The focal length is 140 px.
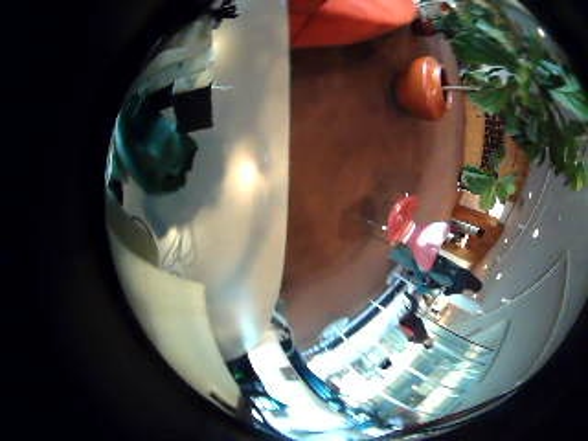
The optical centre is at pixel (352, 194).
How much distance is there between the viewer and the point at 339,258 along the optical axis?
55.06 inches

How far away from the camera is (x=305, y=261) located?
1.123 meters

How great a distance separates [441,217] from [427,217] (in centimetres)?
206.5

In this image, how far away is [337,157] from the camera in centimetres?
104.3

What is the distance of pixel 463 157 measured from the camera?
413.8cm

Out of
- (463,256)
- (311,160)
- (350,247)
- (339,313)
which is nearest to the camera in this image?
(311,160)

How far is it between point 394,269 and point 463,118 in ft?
17.483

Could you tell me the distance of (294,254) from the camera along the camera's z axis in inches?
40.54

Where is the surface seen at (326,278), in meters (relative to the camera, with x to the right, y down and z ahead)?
(-0.301, 0.931, 1.363)

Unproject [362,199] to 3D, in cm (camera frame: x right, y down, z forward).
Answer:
(9.5, 5.1, 137.0)

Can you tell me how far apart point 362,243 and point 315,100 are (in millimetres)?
1511

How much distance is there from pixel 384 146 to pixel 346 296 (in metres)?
2.132

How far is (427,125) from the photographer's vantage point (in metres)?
1.902

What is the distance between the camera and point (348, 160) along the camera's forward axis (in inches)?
44.18

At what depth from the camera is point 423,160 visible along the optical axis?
2.087m

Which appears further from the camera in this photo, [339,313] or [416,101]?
[339,313]

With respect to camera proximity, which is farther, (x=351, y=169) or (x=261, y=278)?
(x=351, y=169)

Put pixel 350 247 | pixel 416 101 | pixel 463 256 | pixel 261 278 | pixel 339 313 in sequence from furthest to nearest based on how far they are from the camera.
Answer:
pixel 463 256
pixel 339 313
pixel 350 247
pixel 416 101
pixel 261 278

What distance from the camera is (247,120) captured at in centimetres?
8.2

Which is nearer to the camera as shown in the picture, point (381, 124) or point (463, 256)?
point (381, 124)

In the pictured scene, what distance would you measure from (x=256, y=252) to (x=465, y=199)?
27.956 feet

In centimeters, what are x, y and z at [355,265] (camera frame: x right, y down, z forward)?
(2.8, 91.8, 165.3)

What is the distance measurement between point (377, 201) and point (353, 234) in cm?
45.3
